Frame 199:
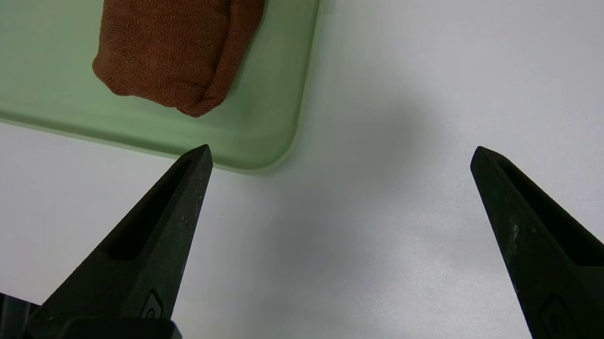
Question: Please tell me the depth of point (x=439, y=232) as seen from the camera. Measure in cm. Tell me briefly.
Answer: About 21 centimeters from the camera.

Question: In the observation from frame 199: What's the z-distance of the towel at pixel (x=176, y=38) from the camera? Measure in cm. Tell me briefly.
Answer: Roughly 18 centimeters.

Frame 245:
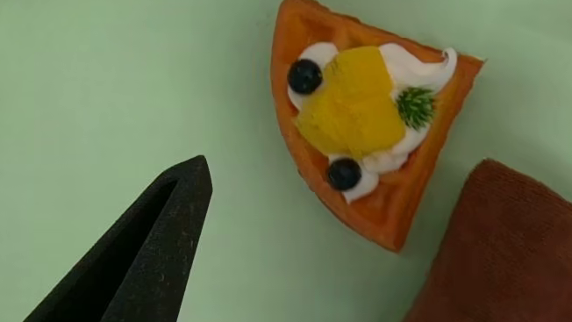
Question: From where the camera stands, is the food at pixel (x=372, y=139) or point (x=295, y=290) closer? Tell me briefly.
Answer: Closer: the food at pixel (x=372, y=139)

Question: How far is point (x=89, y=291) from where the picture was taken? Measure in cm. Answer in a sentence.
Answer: I'd estimate 9 centimeters.

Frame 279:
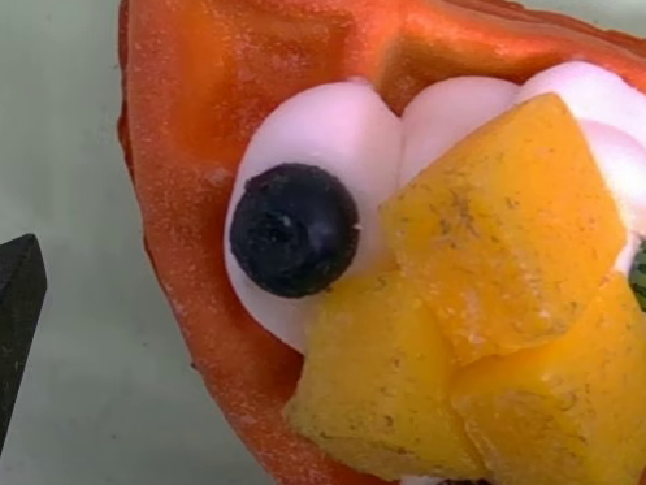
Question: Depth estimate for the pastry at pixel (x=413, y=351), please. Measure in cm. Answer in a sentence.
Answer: That's 8 centimeters.

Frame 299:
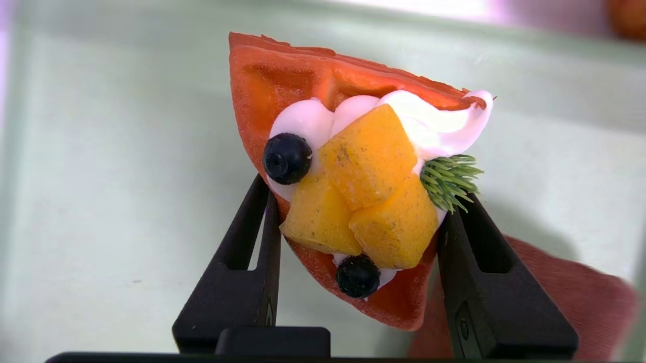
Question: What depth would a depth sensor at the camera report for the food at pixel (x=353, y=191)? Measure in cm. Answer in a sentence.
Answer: The camera is 9 centimeters from the food at pixel (x=353, y=191).

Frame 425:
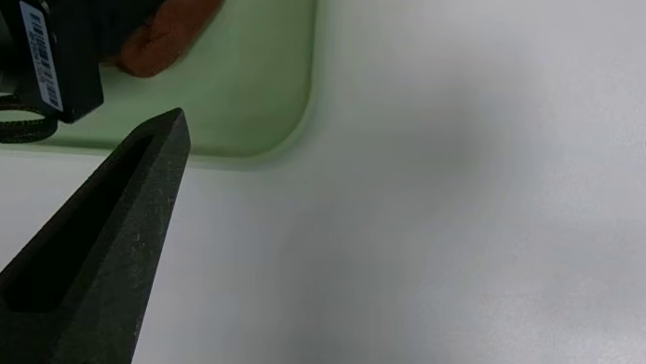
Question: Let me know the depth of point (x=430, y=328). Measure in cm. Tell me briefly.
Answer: Roughly 25 centimeters from the viewpoint.

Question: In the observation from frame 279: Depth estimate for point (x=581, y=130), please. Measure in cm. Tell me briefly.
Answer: 8 centimeters from the camera.

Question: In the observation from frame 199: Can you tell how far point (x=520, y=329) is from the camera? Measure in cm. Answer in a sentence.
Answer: I'd say 20 centimeters.

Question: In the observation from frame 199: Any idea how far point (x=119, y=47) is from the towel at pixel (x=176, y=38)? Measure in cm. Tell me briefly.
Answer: 3 centimeters

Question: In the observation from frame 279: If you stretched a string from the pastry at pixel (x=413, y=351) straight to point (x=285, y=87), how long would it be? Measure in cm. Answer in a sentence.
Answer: I'd say 3 centimeters.

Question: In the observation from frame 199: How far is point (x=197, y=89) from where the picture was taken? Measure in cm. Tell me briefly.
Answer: About 19 centimeters from the camera.

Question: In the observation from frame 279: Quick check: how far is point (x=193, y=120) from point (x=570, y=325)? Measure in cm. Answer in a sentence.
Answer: The distance is about 5 centimeters.

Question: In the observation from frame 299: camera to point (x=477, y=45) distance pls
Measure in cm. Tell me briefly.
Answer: Looks like 18 centimeters.

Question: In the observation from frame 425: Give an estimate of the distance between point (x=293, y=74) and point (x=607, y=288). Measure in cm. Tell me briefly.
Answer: Just about 16 centimeters.

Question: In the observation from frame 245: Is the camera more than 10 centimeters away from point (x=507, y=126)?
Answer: Yep

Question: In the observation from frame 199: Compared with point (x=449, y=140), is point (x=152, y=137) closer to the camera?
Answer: Nope

